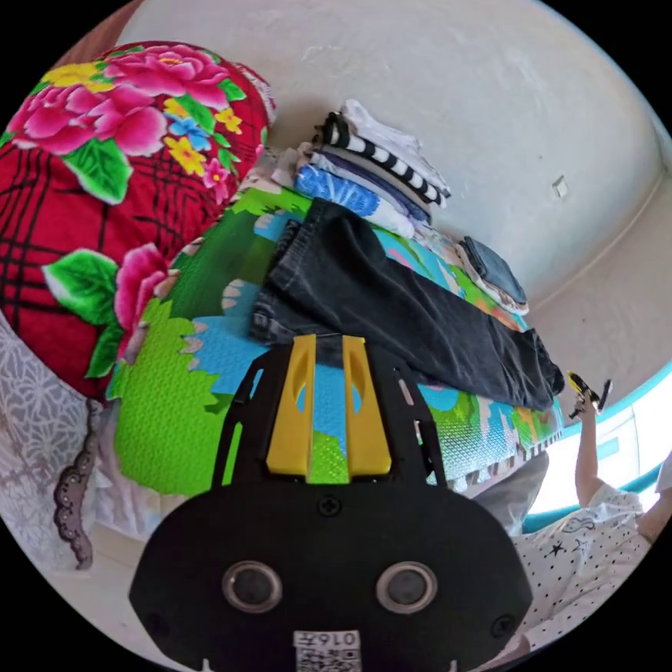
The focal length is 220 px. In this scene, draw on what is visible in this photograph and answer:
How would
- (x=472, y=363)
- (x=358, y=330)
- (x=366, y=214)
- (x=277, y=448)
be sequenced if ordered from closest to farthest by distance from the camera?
(x=277, y=448) → (x=358, y=330) → (x=472, y=363) → (x=366, y=214)

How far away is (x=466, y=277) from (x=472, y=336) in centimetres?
45.9

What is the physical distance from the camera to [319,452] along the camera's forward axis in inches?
9.14

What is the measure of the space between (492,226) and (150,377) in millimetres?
1570

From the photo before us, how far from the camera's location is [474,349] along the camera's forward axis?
1.704 feet

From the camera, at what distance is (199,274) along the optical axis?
0.259 m

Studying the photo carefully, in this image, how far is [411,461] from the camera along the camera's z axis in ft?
0.201

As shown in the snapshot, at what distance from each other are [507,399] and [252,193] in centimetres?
83.7

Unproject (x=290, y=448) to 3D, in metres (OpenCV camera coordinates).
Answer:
(-0.015, 0.037, 0.066)

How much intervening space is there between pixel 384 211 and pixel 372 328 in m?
0.455

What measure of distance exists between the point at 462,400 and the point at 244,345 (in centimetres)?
42.1

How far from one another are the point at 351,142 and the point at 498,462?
848 mm

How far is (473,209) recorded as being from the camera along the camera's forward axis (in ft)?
3.052

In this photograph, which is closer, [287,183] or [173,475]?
[173,475]

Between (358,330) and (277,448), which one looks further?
(358,330)

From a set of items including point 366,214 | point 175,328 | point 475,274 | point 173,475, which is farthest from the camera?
point 475,274

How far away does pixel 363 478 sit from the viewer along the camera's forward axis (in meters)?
0.061

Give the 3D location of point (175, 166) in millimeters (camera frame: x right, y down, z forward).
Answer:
(-207, -218, 179)

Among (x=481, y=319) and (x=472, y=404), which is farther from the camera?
(x=481, y=319)

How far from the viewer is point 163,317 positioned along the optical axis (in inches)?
8.15

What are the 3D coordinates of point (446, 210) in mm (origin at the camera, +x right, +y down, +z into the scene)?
(593, -668, 962)

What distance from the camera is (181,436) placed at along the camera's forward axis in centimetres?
17.0

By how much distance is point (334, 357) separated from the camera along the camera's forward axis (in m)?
0.298
